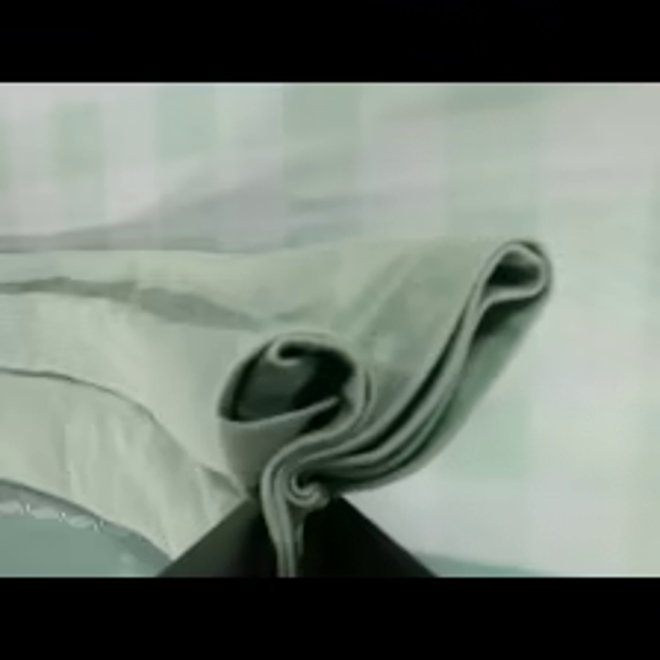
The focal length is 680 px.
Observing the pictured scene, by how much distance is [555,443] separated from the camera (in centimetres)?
29.1

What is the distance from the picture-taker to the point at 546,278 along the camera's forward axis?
0.279 metres

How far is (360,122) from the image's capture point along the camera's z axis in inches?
12.20

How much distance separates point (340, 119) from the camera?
0.315 m

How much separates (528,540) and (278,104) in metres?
0.237

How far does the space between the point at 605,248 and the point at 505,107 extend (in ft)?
0.232

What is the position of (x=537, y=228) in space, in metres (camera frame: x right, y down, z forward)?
(0.104, -0.057, 0.280)

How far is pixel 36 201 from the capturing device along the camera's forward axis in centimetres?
42.5

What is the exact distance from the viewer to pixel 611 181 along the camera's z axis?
0.263 meters

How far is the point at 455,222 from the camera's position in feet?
0.975

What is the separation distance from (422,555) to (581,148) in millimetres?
196

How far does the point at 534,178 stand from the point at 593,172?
0.022 m

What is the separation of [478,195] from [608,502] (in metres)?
0.141

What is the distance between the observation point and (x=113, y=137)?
1.258 ft

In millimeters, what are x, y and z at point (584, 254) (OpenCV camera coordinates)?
(120, -45, 272)

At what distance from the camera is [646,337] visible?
0.871 feet

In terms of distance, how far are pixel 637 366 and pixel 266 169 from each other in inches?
7.60

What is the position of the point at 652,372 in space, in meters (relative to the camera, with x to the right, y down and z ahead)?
(0.144, 0.002, 0.267)
